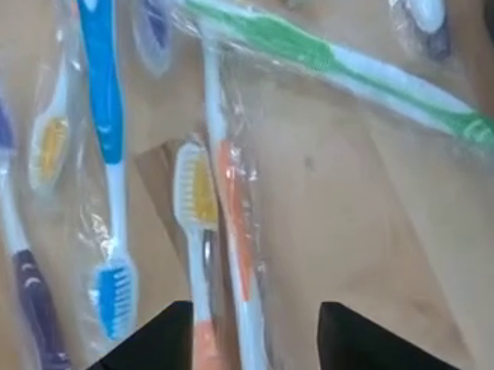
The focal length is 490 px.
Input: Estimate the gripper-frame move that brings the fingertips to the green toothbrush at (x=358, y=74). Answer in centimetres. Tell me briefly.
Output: Travel 4 centimetres to the right, 5 centimetres up and 9 centimetres forward.
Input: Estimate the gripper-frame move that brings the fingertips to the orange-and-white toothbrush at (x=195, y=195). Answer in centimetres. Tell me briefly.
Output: Travel 2 centimetres to the left, 1 centimetre up and 8 centimetres forward.
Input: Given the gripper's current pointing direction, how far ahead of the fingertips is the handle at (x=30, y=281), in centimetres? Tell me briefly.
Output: Close to 7 centimetres.
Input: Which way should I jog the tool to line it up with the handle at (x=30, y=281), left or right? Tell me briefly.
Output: Left, no doubt.
